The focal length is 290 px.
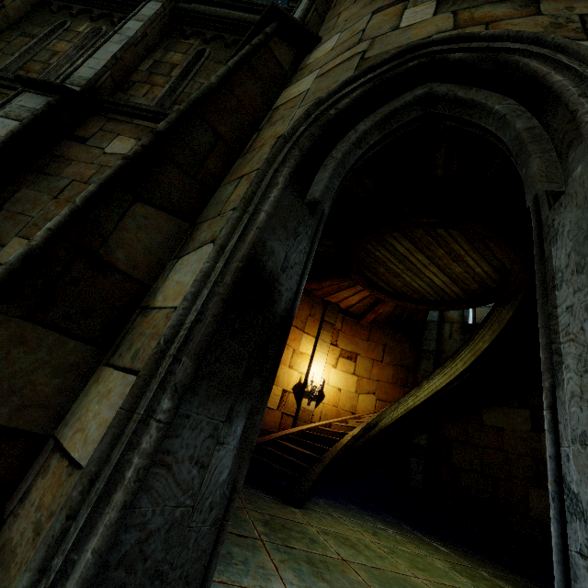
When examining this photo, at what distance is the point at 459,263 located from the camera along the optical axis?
637cm

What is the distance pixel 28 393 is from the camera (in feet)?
5.52

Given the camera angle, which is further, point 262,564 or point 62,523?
point 262,564

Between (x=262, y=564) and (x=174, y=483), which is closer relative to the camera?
(x=174, y=483)

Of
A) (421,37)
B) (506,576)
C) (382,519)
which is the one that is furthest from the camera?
(382,519)

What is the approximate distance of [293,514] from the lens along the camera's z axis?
196 inches

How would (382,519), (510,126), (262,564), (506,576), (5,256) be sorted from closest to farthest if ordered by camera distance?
1. (510,126)
2. (262,564)
3. (5,256)
4. (506,576)
5. (382,519)

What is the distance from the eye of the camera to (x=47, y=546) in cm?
107

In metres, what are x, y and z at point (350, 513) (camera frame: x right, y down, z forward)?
(1.27, 4.92, 6.60)

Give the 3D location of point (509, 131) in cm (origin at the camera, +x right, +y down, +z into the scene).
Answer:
(139, -105, 190)

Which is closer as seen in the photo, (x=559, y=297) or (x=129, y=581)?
(x=129, y=581)

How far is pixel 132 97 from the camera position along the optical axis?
6.12m

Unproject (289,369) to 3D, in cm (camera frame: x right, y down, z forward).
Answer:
(-13, 238, 923)

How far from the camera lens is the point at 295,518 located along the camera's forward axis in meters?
4.80

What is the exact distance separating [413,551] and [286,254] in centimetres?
608

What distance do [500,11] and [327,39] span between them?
2233 millimetres

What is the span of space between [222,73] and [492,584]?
26.1 ft

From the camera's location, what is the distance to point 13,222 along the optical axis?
4.34 metres

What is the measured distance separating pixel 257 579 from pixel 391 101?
4219 mm

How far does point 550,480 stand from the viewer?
4.00ft

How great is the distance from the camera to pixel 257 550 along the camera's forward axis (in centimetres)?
317

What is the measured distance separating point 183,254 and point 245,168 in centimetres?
97

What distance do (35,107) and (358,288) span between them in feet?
26.9
